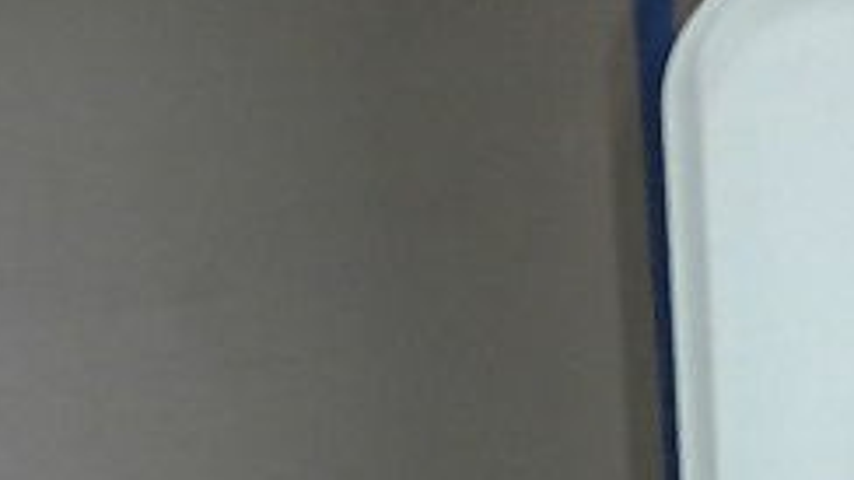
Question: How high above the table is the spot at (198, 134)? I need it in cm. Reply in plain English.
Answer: It's 0.0 cm up.

